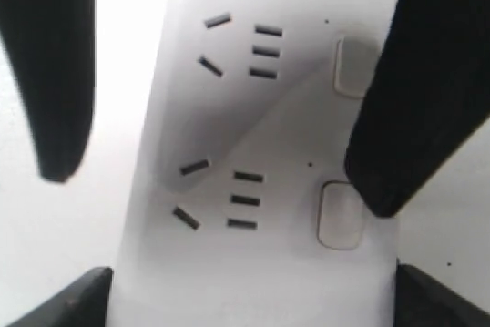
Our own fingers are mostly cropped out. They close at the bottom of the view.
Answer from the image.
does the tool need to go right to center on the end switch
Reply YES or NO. YES.
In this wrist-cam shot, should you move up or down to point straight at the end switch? Up, as the camera sees it.
